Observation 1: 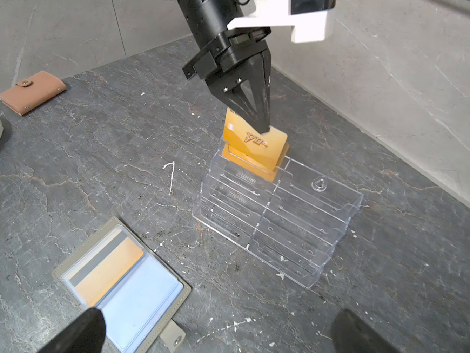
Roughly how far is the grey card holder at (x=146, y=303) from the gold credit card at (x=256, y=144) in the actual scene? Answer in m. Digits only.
0.236
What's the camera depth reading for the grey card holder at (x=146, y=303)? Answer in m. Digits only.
0.291
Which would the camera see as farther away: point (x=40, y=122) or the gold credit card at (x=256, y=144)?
point (x=40, y=122)
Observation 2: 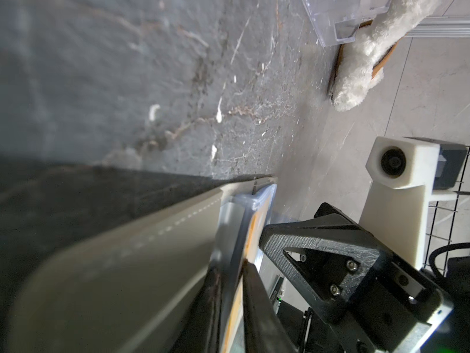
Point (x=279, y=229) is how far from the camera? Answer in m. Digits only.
0.133
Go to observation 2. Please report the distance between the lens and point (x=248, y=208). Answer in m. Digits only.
0.090
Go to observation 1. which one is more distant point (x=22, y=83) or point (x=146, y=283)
point (x=22, y=83)
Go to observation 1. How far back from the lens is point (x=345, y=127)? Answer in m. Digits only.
0.529
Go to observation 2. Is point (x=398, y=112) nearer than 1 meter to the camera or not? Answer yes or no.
yes
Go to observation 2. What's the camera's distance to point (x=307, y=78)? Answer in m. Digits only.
0.195
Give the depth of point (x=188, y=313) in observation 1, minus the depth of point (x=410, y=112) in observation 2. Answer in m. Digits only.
-0.310
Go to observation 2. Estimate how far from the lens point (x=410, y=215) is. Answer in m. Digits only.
0.136
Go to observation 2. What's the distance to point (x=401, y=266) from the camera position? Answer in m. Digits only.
0.136
